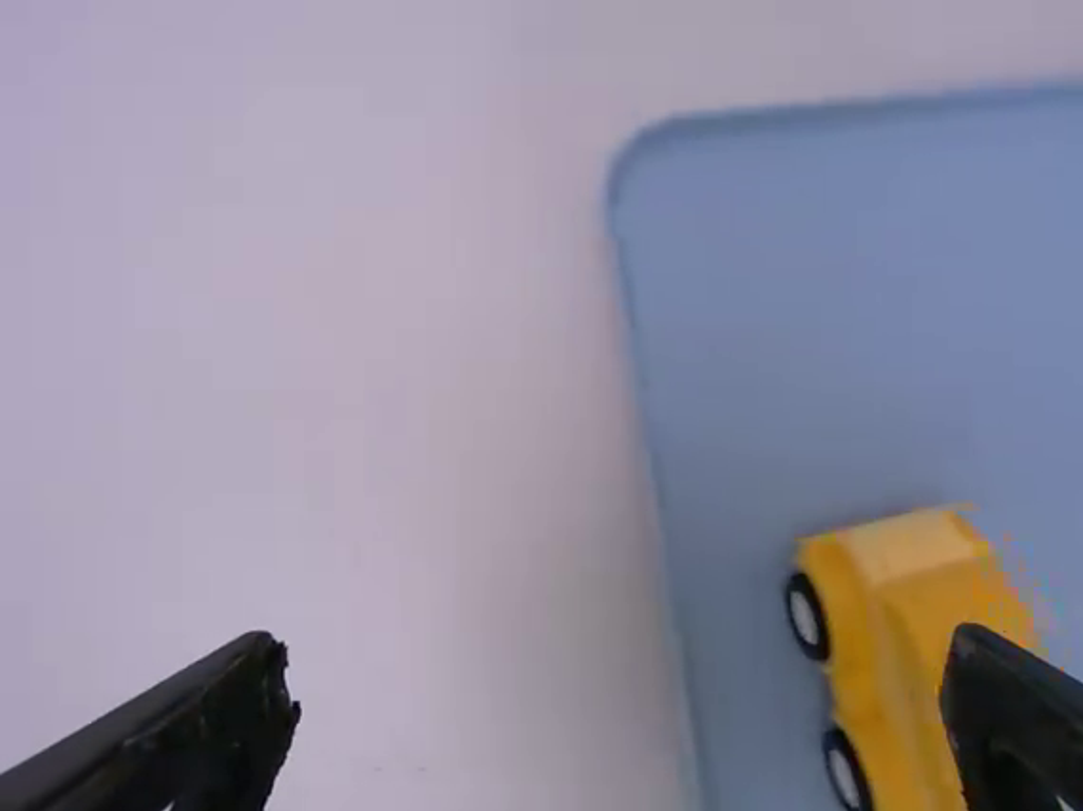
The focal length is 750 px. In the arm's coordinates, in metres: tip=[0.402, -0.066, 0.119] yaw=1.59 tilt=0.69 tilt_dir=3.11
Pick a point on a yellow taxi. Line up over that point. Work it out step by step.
Yellow taxi: at (893, 646)
Where the gripper would land: (595, 616)
Error right in the picture ≈ 0.082 m
Error up in the picture ≈ -0.008 m
Picture right, in the arm's axes = (cos(yaw), sin(yaw)) = (cos(1.59), sin(1.59)) = (-0.019, 1.000)
Picture up, in the arm's axes = (-sin(yaw), cos(yaw)) = (-1.000, -0.019)
Move = error right · picture right + error up · picture up = 0.082 · (-0.019, 1.000) + (-0.008) · (-1.000, -0.019) = (0.006, 0.082) m
New position = tip + move = (0.402, -0.066) + (0.006, 0.082) = (0.408, 0.016) m
Distance to move = √(0.006² + 0.082²) = 0.082 m
Lined up before the move (within 0.02 m)? 0.082 ≥ 0.02, so no
